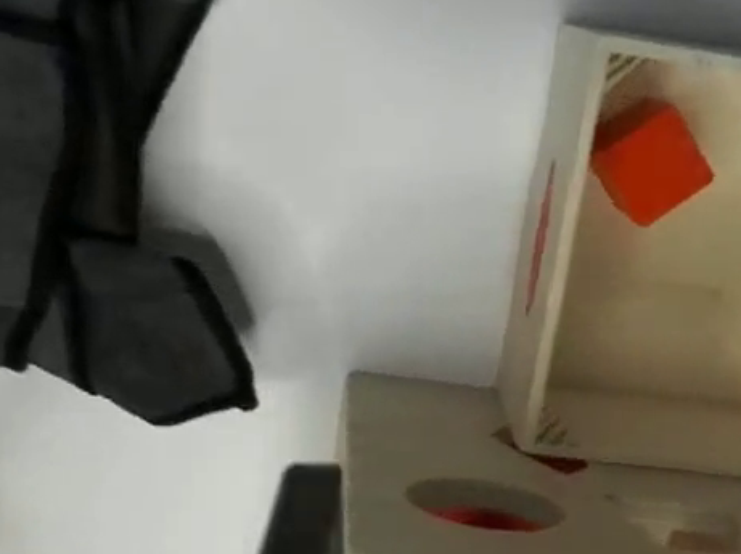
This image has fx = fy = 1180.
1. If the block at x=655, y=166 were pushed a little toward the right edge of the frame, would it get farther from the centre?
a. no
b. yes
b.
2. Hooking the block at x=655, y=166 and towing it leftward across the picture would take it which way, away from the centre or toward the centre?
a. toward the centre
b. away from the centre
a.
